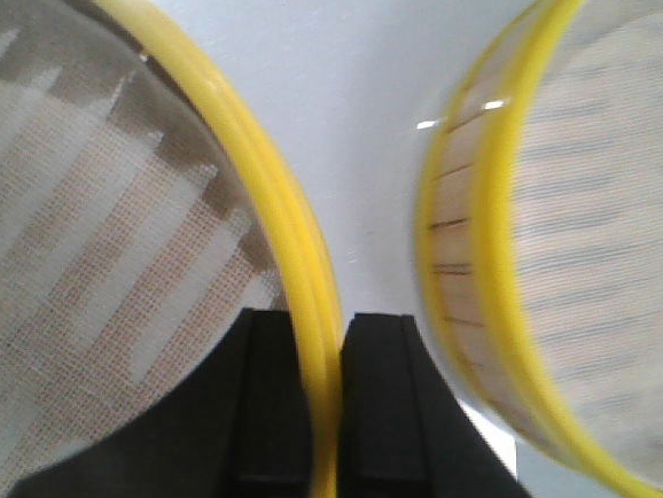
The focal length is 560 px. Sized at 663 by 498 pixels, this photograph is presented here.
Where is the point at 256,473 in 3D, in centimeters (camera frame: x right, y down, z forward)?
(-1.0, 2.9, 7.3)

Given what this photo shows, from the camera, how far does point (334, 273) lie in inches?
8.62

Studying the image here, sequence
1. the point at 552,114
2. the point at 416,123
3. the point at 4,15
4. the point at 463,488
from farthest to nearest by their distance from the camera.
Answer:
1. the point at 416,123
2. the point at 552,114
3. the point at 4,15
4. the point at 463,488

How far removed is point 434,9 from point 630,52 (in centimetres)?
8.1

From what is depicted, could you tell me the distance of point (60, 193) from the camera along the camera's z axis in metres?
0.166

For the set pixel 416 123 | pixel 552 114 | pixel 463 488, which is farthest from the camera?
pixel 416 123

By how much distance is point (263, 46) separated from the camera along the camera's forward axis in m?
0.229

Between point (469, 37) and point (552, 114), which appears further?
point (469, 37)

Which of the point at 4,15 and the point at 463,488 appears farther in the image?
the point at 4,15

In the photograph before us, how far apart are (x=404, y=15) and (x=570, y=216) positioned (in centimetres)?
10.9

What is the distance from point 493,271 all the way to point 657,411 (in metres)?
0.105

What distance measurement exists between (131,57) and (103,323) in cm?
7.6

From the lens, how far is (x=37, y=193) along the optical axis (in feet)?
0.546

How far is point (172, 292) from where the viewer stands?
163 mm

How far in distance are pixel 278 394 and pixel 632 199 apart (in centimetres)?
19.1

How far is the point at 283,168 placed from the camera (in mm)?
103

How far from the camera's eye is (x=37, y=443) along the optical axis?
16.4 cm

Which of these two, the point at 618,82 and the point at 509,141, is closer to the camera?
the point at 509,141

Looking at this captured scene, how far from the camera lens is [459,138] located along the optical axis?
0.643ft

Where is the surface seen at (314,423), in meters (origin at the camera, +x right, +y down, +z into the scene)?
(-0.003, 0.030, 0.097)

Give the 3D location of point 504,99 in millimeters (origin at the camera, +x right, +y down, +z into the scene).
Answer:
(52, -46, 170)

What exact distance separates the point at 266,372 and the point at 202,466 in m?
0.026

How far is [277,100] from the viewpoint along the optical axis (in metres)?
0.230
